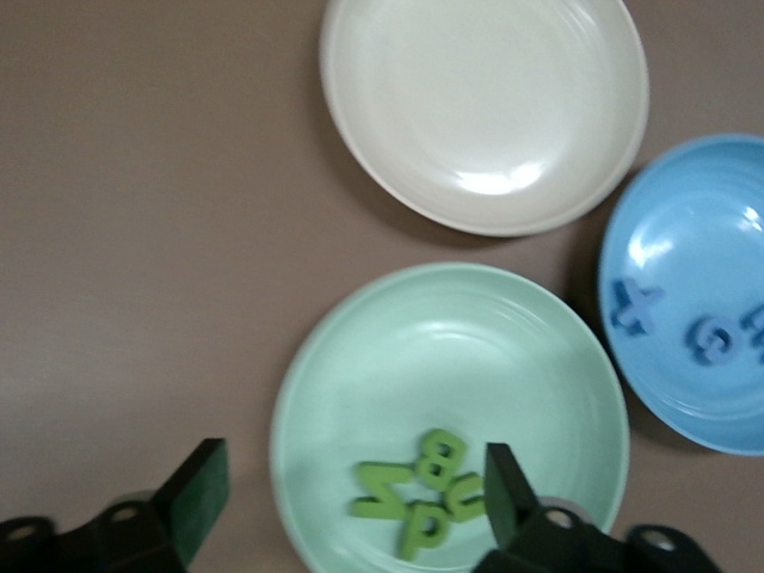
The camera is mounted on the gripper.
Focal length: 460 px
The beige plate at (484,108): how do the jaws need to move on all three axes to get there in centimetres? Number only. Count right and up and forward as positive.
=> [+7.2, +16.7, +14.3]
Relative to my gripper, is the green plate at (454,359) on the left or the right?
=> right
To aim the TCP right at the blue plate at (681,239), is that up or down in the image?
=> up
